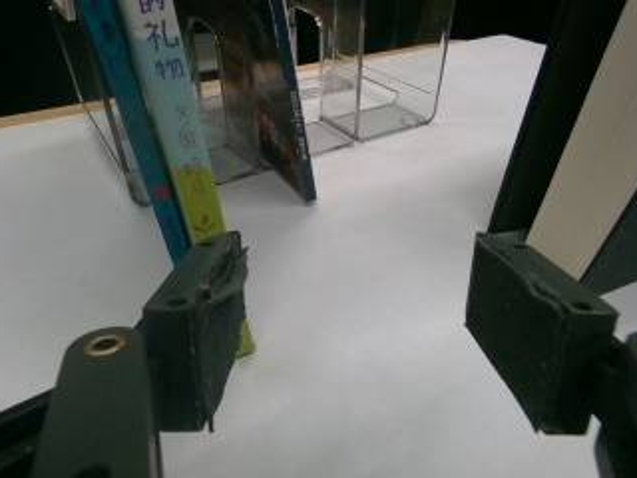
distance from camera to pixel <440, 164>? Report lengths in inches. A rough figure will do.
That's 12 inches.

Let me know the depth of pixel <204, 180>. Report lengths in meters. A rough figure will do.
Roughly 0.12 meters from the viewpoint.

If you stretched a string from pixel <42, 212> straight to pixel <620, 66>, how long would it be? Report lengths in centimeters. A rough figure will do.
The distance is about 29 centimeters.

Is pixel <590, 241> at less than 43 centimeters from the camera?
yep

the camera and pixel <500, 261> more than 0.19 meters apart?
nope

